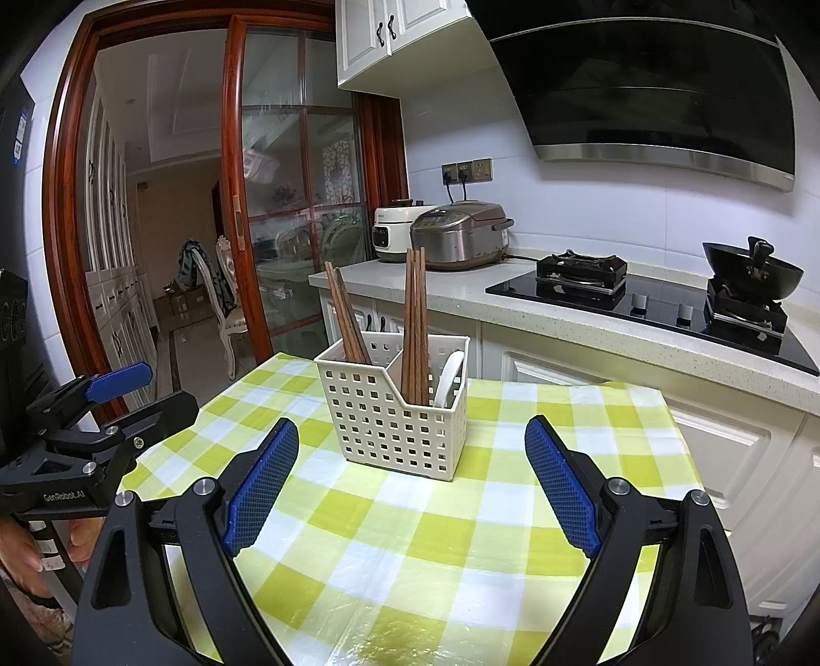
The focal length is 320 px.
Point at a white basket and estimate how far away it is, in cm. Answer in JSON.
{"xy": [383, 431], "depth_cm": 33.1}
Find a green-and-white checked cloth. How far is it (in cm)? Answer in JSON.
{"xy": [368, 565], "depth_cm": 23.9}
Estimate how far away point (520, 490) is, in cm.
30.8
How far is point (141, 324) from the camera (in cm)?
218.5
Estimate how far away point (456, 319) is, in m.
0.737
